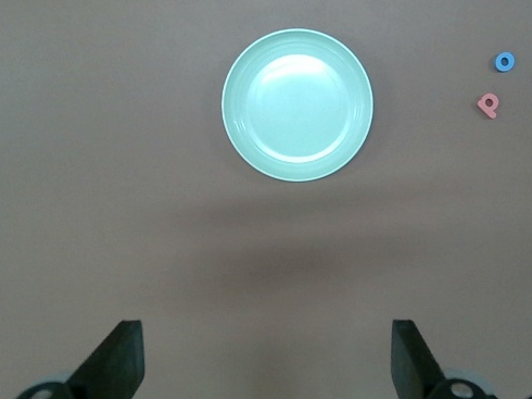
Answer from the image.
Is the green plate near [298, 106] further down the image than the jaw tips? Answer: no
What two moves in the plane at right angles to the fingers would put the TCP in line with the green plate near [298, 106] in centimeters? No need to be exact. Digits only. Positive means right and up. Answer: [+1, +11]
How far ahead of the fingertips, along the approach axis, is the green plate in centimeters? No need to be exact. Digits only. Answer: 41
